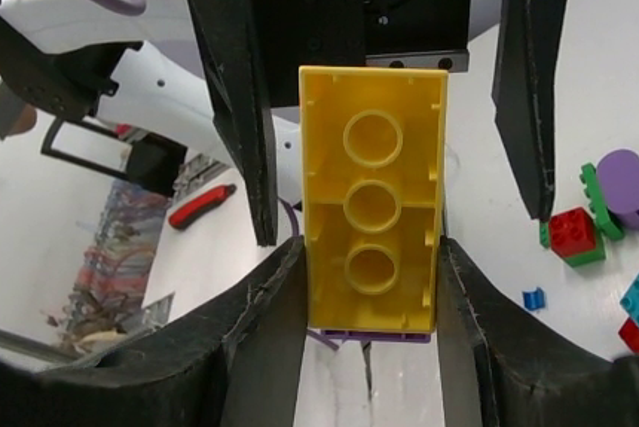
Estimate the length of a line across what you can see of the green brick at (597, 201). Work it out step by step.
Physical span ≈ 7.0 cm
Opposite edges: (581, 166), (615, 240)
Span in the image = √((615 − 581)² + (240 − 166)²) = 81 px
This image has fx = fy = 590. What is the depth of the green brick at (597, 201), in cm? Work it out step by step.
Depth = focal length × physical span ÷ span in the image = 590 × 7.0 ÷ 81 = 51.0 cm
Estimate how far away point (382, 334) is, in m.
0.14
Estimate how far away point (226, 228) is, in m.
0.94
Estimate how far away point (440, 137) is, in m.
0.12
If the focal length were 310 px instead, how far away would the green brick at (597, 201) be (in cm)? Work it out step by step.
Depth = focal length × physical span ÷ span in the image = 310 × 7.0 ÷ 81 = 26.8 cm
